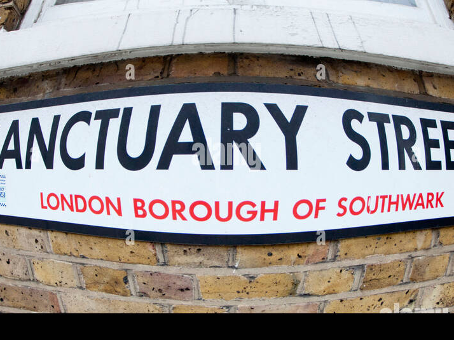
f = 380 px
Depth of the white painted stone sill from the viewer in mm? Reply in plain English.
Roughly 762 mm.

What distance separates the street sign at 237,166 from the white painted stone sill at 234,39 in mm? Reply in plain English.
That's roughly 253 mm.

